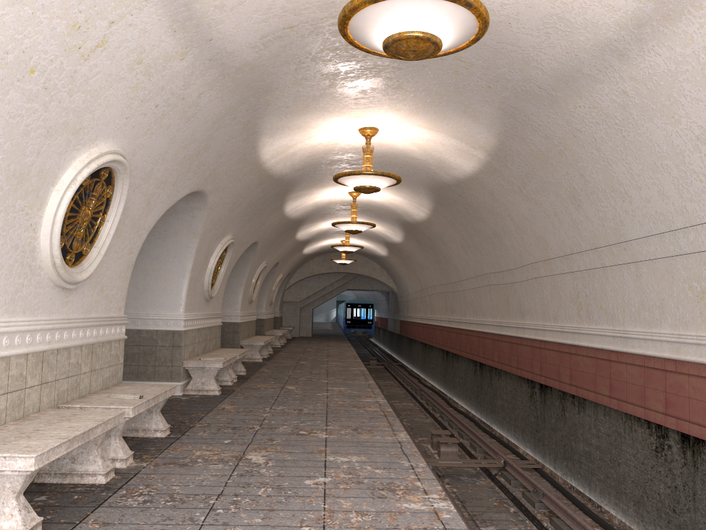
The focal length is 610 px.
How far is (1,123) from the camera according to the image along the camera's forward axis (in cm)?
359

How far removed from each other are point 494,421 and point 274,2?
9969 millimetres

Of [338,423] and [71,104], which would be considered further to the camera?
[338,423]

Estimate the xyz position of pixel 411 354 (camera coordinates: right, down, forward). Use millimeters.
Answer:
(2425, 3672, 25149)

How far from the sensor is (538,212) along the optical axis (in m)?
8.53

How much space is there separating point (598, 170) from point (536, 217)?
2258 mm

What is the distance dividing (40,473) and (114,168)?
2.46 metres

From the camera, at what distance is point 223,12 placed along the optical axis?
4.68 m

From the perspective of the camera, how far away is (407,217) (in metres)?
15.2

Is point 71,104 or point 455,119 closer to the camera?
point 71,104

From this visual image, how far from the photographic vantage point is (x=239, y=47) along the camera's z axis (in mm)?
5348

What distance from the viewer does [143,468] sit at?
199 inches

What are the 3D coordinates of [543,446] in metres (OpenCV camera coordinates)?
(3.03, 2.87, 9.70)

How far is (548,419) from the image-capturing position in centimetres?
953

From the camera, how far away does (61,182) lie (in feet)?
14.8

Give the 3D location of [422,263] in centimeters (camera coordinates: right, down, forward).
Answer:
(213, -5, 1880)

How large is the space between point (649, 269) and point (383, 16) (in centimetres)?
410

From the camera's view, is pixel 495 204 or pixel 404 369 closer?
pixel 495 204

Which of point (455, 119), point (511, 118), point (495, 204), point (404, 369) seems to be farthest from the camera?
point (404, 369)

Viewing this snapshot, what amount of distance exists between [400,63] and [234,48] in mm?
1985

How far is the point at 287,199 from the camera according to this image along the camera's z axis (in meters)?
12.5

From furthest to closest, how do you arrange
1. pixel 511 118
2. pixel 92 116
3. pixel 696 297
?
pixel 511 118 → pixel 696 297 → pixel 92 116

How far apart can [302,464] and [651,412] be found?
3.68 meters
